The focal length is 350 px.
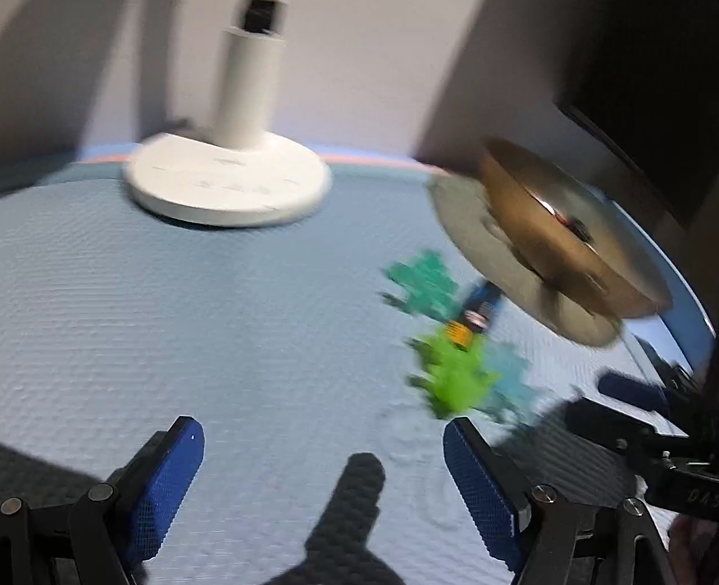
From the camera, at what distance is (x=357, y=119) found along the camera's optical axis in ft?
1.196

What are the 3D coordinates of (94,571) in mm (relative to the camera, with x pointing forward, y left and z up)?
(33, 47, -50)

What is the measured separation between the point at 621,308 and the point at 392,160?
11.51 inches

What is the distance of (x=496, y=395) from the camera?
6.53 inches

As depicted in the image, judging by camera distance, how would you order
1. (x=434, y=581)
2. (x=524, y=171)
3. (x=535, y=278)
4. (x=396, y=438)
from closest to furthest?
(x=434, y=581) → (x=396, y=438) → (x=535, y=278) → (x=524, y=171)

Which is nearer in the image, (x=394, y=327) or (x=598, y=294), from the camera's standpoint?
(x=394, y=327)

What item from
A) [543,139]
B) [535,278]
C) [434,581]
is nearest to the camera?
[434,581]

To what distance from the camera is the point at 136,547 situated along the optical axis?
50mm

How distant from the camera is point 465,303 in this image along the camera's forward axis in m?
0.221

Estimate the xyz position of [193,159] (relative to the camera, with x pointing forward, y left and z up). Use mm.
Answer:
(230, 121, 104)

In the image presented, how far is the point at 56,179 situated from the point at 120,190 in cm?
7.0

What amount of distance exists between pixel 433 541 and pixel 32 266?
252 millimetres

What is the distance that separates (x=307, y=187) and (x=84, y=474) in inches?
8.65

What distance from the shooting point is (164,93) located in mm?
258

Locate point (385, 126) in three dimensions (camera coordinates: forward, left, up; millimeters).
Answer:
(383, -34, 198)

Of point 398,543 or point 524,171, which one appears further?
point 524,171

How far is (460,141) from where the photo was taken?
0.435 meters

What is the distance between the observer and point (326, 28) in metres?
0.271

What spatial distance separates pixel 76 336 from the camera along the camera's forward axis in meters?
0.122

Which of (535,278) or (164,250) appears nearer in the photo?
(164,250)

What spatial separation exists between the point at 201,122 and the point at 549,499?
1.253ft

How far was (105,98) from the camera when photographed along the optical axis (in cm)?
22.9

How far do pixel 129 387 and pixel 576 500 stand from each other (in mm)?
241
